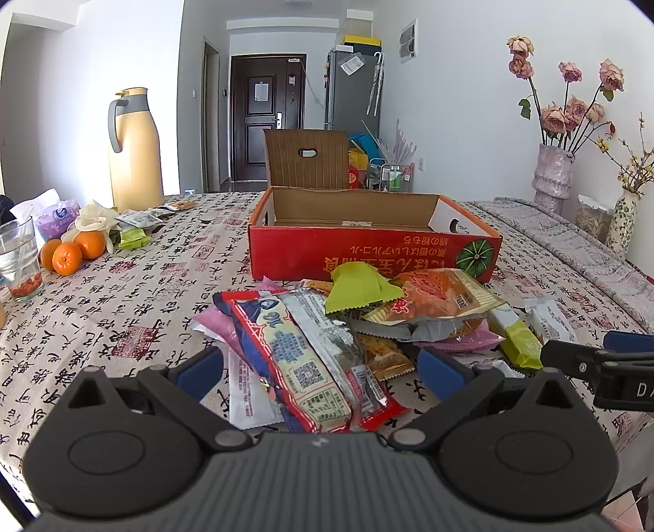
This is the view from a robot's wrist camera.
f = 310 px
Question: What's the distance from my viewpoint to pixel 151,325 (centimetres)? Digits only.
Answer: 27.5

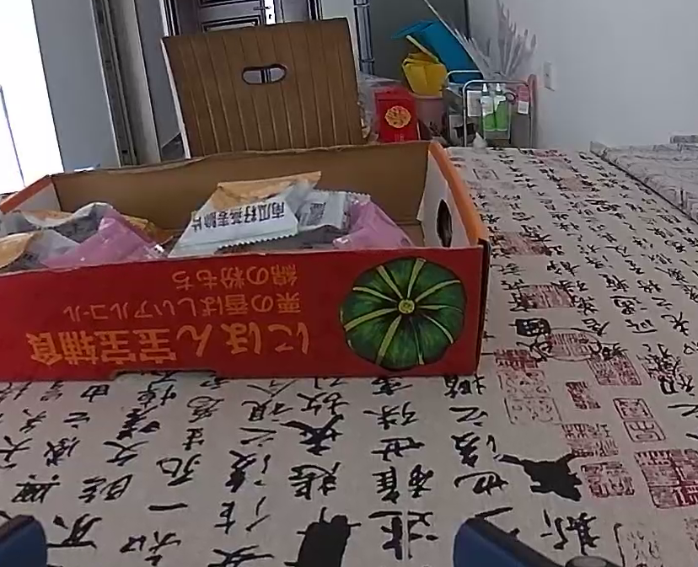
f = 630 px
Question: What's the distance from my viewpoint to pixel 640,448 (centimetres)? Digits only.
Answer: 25.2

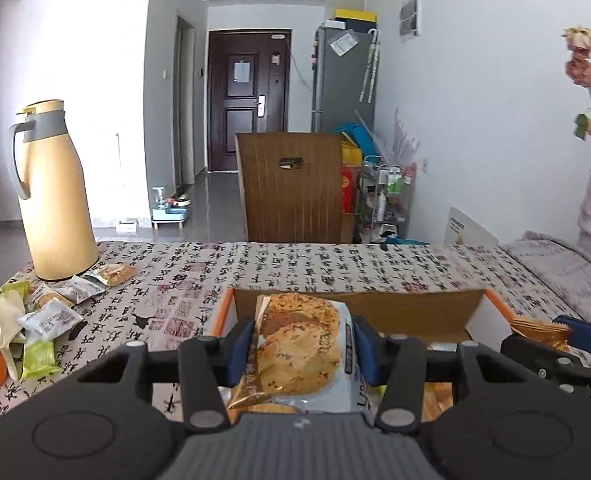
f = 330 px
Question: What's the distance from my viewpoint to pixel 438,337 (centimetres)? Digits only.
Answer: 39.1

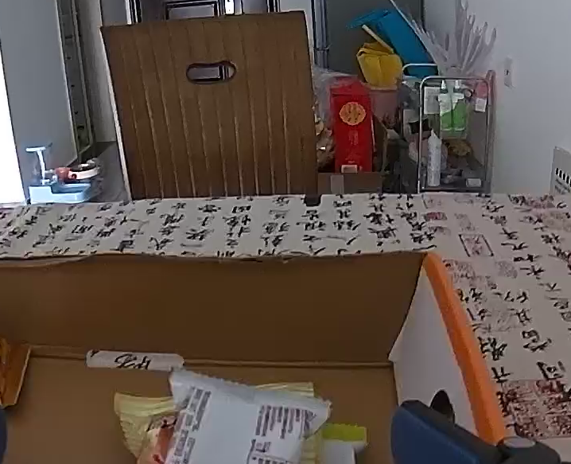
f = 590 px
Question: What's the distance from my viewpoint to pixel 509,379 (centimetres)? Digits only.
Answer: 30.6

